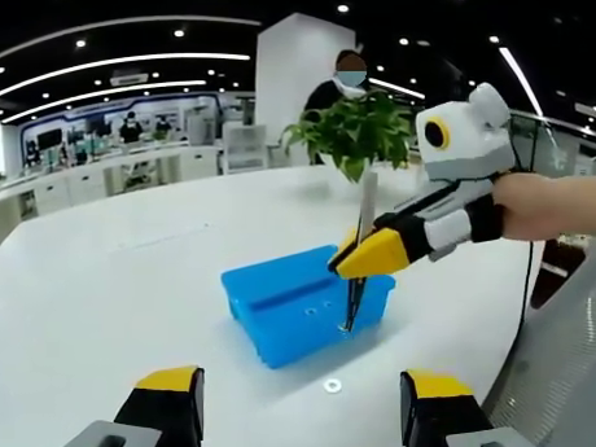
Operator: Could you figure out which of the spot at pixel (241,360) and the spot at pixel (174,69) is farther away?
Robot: The spot at pixel (174,69) is further away.
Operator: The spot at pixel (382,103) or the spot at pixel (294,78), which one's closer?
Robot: The spot at pixel (382,103) sits closer.
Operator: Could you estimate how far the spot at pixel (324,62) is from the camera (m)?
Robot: Its depth is about 3.03 metres.
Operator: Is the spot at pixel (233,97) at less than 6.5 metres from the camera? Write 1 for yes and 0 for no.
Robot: 1
